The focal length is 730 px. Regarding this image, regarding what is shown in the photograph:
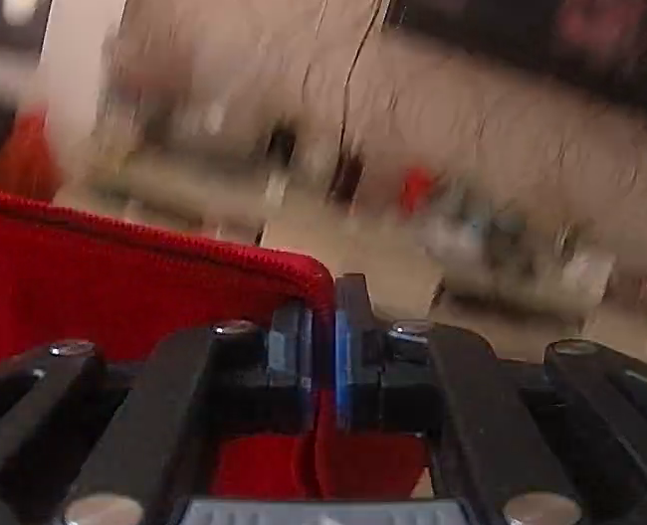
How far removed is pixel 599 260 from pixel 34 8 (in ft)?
5.83

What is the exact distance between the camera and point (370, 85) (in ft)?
6.70

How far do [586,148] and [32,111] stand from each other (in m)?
1.64

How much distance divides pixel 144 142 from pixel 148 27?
14.12 inches

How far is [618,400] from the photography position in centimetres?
8.0

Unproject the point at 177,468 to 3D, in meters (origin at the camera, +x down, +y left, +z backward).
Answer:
(0.021, 0.014, -0.070)

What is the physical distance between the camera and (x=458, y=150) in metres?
2.11

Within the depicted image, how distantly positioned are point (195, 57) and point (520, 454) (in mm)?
2080

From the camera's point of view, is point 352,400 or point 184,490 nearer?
point 184,490

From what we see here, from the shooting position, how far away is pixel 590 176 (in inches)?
83.79

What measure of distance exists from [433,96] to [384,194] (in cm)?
31.2

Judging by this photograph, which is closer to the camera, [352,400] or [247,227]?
[352,400]

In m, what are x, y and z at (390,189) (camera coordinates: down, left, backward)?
(-0.210, -0.193, -2.132)

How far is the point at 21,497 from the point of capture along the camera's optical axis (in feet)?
0.22

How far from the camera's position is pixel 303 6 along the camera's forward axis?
195.7cm

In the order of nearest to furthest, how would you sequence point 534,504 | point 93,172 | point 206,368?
point 534,504 < point 206,368 < point 93,172

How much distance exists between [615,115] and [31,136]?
5.572 ft

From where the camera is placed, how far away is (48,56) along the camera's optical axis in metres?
1.99

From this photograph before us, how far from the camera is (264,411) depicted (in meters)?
0.10

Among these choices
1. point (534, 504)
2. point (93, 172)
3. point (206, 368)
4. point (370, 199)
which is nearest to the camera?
point (534, 504)

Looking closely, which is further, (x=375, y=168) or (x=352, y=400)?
(x=375, y=168)

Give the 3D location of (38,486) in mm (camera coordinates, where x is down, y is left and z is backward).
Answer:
(24, 29, -71)

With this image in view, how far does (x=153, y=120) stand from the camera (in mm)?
1921
